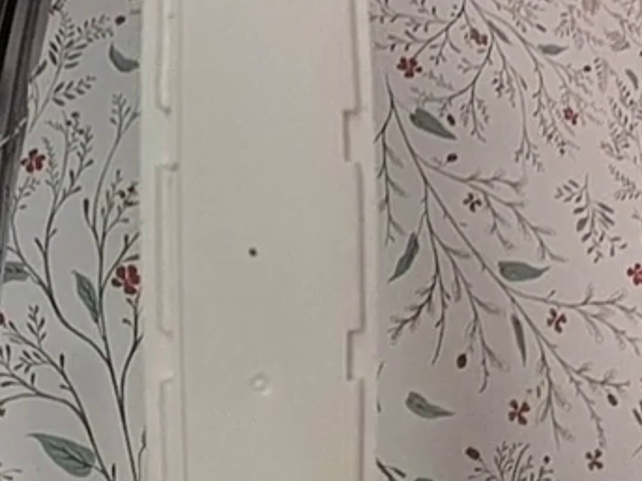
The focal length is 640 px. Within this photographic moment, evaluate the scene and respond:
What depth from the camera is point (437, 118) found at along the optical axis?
407mm

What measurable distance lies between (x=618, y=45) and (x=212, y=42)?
20.69 inches

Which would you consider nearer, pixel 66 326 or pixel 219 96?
pixel 219 96

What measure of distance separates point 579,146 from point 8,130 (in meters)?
0.377

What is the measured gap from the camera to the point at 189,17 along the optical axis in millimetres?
73

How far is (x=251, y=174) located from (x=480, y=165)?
34.3 centimetres

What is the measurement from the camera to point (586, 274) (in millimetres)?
373

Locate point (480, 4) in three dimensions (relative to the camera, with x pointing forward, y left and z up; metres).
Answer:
(0.479, -0.131, 0.187)

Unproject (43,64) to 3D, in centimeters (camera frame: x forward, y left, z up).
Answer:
(36.4, 17.3, 11.1)

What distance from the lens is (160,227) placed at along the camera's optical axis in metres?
0.072

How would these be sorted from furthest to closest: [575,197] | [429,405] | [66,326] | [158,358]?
[575,197]
[429,405]
[66,326]
[158,358]

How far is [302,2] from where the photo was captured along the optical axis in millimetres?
74

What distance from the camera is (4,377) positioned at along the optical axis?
0.273m

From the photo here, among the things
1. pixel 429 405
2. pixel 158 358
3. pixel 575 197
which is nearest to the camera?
pixel 158 358

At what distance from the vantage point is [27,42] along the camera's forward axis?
374 millimetres

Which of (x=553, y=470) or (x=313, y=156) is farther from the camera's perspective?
(x=553, y=470)

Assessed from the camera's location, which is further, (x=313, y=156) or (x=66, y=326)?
(x=66, y=326)

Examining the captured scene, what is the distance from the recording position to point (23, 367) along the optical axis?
0.278 m

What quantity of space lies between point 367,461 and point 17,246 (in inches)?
11.18

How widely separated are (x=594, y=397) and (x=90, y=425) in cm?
26.8

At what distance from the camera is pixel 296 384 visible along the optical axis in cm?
7.3

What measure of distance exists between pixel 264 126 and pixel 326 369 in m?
0.029

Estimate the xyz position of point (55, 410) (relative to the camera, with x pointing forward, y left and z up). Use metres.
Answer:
(0.272, 0.122, -0.081)
